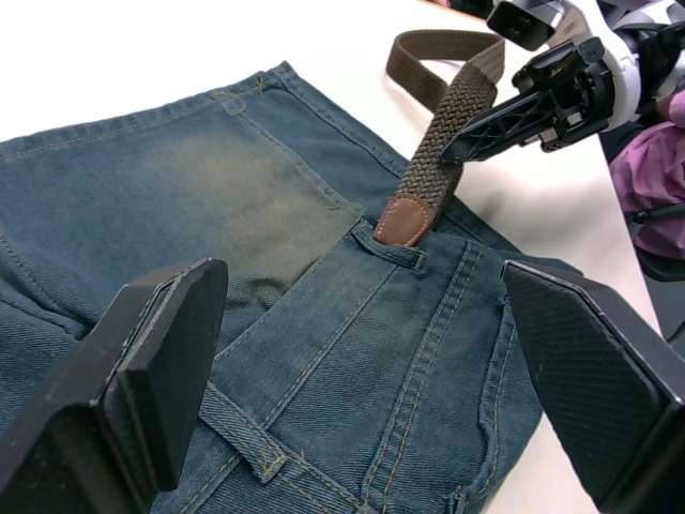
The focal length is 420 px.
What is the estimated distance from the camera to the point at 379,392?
23.5 cm

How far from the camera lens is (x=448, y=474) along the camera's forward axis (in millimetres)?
209

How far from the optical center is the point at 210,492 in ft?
0.603

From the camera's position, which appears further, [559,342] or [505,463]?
[505,463]

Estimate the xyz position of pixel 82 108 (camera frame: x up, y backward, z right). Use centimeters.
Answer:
(11.0, -31.3, -19.4)

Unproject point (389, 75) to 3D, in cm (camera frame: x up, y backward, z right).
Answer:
(18.6, -43.4, 4.8)

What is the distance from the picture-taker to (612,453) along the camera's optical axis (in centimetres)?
6.6

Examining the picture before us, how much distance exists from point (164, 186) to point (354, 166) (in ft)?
0.499

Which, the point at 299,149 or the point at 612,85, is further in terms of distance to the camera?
the point at 299,149

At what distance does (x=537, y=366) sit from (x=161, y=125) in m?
0.318

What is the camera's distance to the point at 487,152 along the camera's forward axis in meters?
0.287

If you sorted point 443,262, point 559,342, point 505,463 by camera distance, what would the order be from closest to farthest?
point 559,342 → point 505,463 → point 443,262

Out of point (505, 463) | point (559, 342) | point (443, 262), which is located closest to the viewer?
point (559, 342)

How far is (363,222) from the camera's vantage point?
1.048ft

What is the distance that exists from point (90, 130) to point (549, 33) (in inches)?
12.92

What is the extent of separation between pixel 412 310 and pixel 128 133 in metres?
0.238

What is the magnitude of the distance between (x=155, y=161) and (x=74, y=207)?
2.61 inches

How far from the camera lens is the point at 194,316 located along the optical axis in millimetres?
77

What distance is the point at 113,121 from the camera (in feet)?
0.995

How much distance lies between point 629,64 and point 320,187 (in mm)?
214

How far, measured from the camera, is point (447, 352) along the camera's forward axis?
0.260 m

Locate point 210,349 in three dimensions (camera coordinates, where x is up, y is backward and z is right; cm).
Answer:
(-2.0, -8.8, -2.8)

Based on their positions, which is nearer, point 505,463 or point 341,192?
point 505,463
